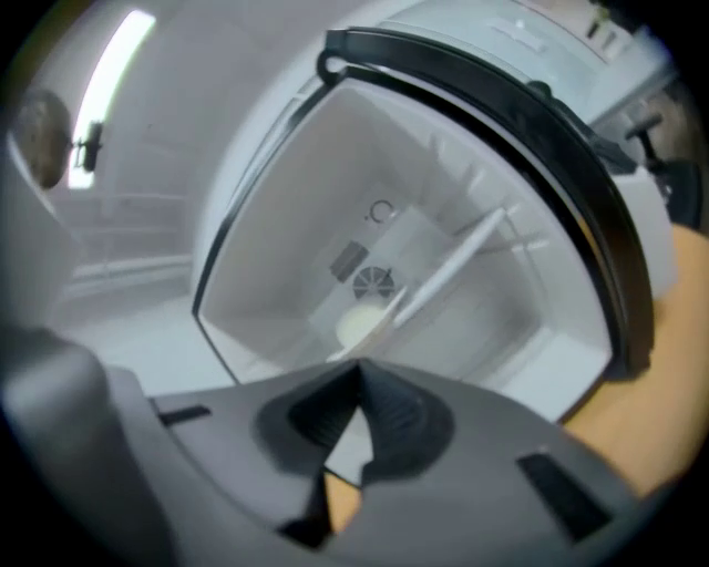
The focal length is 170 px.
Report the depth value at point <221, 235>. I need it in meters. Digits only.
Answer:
0.163
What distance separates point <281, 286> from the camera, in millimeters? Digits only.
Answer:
309
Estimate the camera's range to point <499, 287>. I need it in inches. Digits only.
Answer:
9.8
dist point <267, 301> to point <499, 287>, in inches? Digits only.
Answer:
17.1
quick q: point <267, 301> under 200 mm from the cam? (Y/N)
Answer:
N.
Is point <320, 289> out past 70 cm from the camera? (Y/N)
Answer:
N.
